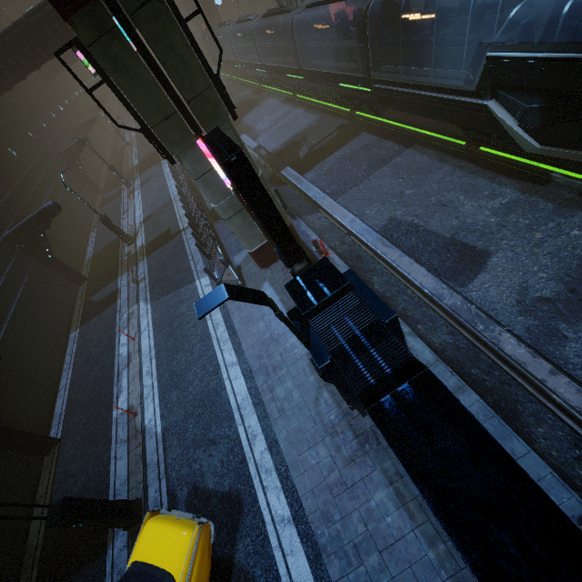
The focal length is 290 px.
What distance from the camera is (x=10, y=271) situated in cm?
1622

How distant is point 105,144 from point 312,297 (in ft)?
197

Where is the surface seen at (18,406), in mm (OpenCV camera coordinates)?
(-11750, 4963, 12555)

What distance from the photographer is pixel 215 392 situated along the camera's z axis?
10266 millimetres

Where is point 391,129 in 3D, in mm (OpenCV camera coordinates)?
(5946, -9551, 17219)

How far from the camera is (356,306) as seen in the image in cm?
562

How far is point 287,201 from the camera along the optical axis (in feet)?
54.1

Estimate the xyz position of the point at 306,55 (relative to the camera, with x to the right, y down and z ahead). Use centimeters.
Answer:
(103, -1616, 1992)

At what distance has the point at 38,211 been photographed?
17.0 m

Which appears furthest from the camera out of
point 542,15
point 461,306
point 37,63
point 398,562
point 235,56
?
point 235,56

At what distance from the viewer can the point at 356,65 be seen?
16.6 meters

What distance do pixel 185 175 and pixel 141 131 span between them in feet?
49.4

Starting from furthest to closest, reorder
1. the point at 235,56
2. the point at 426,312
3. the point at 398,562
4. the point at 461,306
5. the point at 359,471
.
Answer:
the point at 235,56 > the point at 426,312 > the point at 461,306 > the point at 359,471 > the point at 398,562

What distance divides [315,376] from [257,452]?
270 cm

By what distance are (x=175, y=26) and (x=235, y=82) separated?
41799 mm

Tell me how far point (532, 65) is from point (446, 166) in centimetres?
516

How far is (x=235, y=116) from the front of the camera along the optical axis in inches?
363

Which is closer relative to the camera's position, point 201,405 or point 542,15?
point 201,405

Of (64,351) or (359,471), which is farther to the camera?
(64,351)

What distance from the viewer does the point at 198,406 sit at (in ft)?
33.6

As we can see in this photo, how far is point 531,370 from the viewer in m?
7.08

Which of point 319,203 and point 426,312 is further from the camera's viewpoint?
point 319,203

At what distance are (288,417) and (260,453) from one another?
124cm
